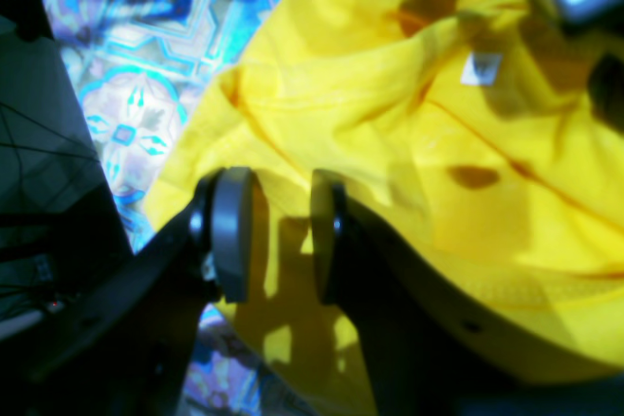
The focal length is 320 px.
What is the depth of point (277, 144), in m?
0.139
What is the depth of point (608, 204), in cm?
12.7
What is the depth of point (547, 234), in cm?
13.6
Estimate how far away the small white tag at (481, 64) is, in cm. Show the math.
Real size ≈ 1.4 cm
Edges: (480, 85), (482, 53)
Size in pixels = √((482 − 480)² + (85 − 53)²) = 32 px
Distance from the camera = focal length × real size ÷ size in pixels = 320 × 1.4 ÷ 32 = 14.0 cm
